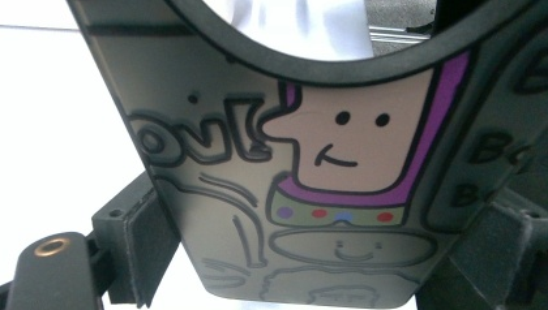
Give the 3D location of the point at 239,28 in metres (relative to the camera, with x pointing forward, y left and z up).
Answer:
(0.243, 0.030, 0.109)

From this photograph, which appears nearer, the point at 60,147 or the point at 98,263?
the point at 98,263

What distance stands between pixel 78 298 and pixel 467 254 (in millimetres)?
86

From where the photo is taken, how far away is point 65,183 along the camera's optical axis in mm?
171

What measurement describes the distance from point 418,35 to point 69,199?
125.0 cm

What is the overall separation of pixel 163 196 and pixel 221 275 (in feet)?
0.123

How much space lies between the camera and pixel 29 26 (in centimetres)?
22.9

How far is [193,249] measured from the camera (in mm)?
81

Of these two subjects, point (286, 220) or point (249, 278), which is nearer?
point (286, 220)

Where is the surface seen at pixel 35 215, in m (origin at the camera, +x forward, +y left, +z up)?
(0.162, 0.137, -0.035)

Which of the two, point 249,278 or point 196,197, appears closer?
point 196,197

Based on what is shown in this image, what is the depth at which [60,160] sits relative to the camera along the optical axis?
0.178 m

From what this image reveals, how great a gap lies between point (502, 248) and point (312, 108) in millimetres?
55

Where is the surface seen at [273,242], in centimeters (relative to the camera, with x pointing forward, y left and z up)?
(7.4, 0.0, -2.3)

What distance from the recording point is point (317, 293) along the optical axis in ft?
0.301

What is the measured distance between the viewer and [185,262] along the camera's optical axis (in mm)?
154

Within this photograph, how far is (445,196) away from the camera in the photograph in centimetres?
5.8

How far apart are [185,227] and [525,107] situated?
7.3 centimetres

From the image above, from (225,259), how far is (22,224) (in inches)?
5.89

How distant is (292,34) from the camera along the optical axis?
0.242 meters

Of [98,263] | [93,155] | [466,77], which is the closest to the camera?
[466,77]

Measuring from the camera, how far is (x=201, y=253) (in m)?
0.082

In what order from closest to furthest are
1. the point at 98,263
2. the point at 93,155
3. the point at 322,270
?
the point at 98,263 → the point at 322,270 → the point at 93,155
